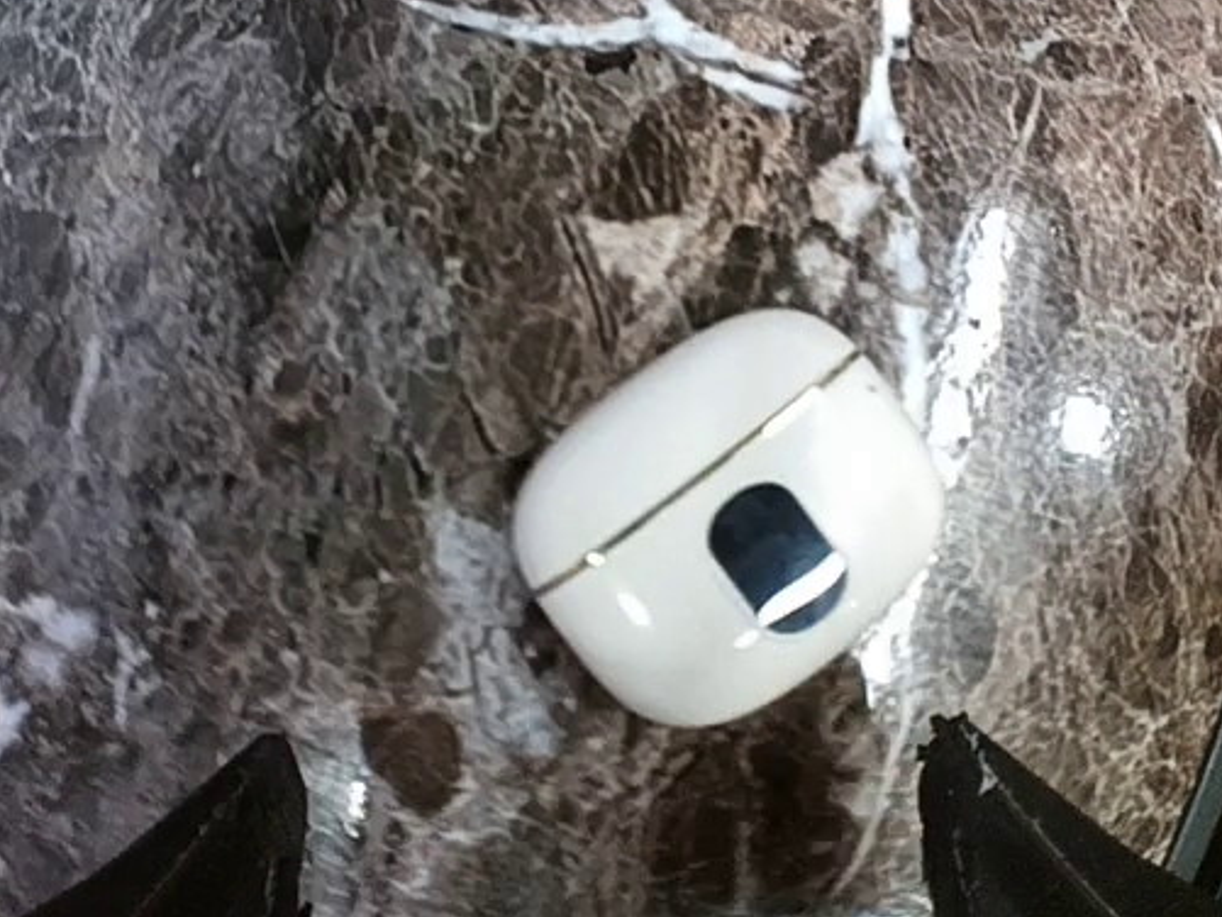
The true width of the small white plastic charging case at pixel [728, 518] is five centimetres.
